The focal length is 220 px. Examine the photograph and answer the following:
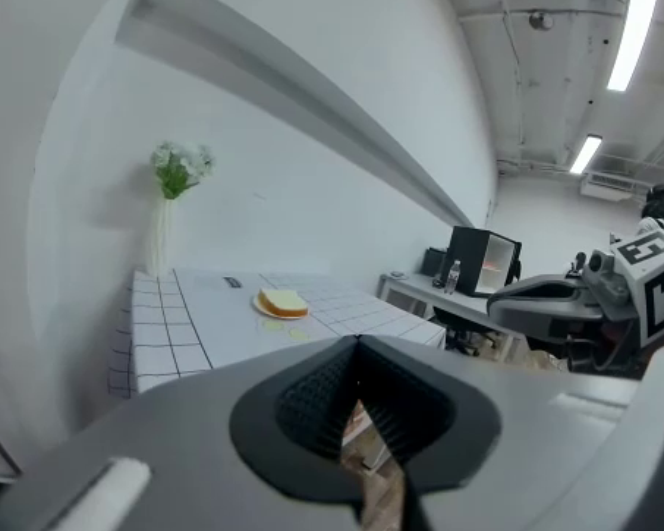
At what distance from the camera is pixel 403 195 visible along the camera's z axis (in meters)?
1.364

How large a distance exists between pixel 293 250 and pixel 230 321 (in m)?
0.484

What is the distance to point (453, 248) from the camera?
1.464m

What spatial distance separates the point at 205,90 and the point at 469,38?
242.3 cm

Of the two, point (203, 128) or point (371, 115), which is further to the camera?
point (371, 115)

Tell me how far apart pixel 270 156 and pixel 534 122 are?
369.6 centimetres

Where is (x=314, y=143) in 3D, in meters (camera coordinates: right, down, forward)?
(-0.079, -0.482, 0.797)

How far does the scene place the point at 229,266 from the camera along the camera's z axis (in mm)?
744

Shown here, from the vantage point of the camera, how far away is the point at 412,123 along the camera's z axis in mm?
967

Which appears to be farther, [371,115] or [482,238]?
[482,238]

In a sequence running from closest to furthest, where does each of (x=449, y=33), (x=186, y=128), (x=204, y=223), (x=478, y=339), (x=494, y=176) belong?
(x=186, y=128) → (x=204, y=223) → (x=449, y=33) → (x=478, y=339) → (x=494, y=176)

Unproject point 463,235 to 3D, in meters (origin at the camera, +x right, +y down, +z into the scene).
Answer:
(0.935, -0.196, 1.395)

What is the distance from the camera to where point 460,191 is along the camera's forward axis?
5.896ft

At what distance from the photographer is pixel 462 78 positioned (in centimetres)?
130.0

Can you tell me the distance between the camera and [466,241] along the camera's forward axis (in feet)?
4.479

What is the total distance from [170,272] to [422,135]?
135.0 centimetres

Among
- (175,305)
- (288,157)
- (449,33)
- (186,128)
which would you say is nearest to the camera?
(175,305)

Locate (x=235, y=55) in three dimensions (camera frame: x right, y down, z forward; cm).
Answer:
(-32.4, -62.7, 48.1)

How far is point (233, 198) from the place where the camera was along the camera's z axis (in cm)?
67.9

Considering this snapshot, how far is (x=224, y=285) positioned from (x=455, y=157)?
1842mm

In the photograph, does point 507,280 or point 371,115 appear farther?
point 507,280

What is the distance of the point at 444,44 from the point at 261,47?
147.8 centimetres

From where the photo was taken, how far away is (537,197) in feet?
10.324
